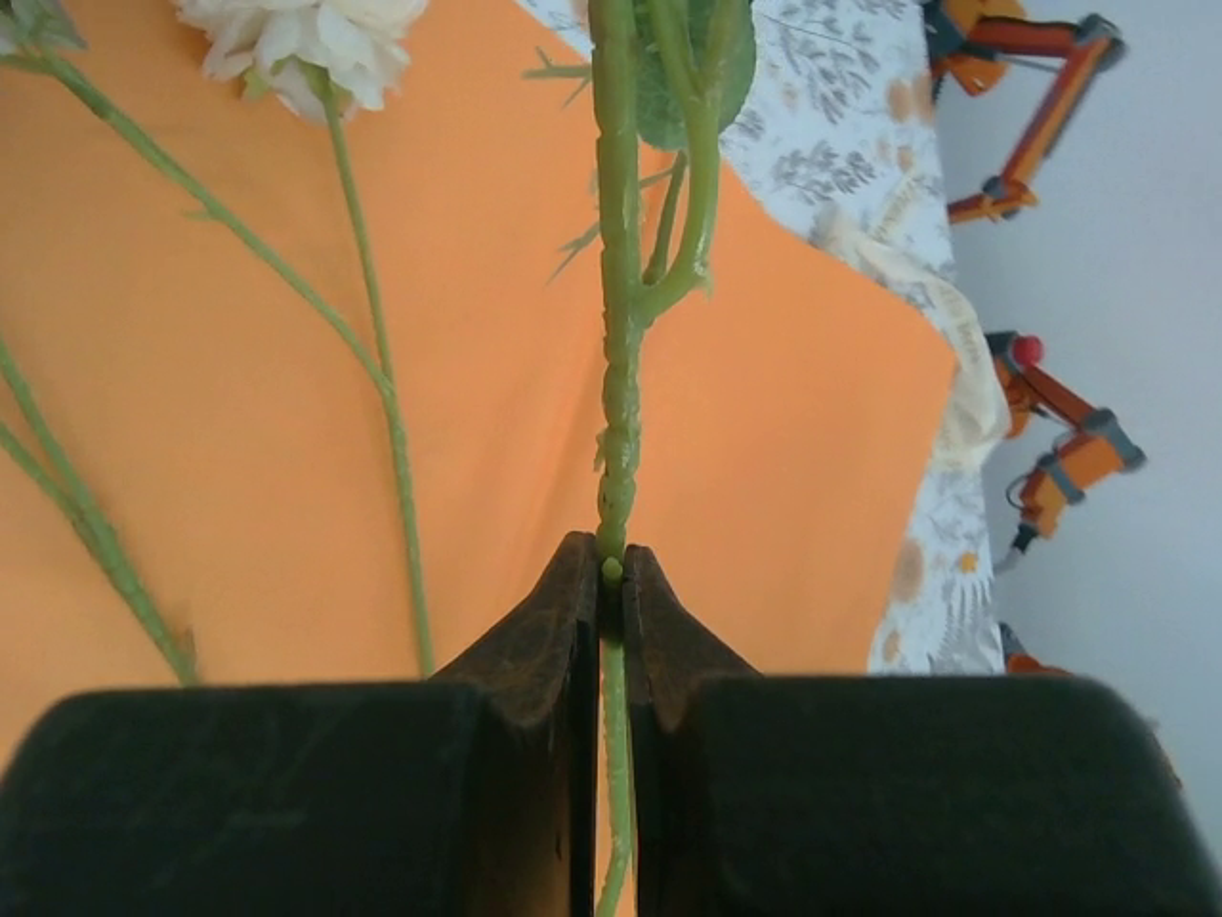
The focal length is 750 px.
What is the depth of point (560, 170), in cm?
34.3
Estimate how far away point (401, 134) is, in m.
0.297
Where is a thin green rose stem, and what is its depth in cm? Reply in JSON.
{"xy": [73, 497], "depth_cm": 23.5}
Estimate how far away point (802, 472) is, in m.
0.457
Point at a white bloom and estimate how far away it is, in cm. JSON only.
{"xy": [264, 39], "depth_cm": 23.7}
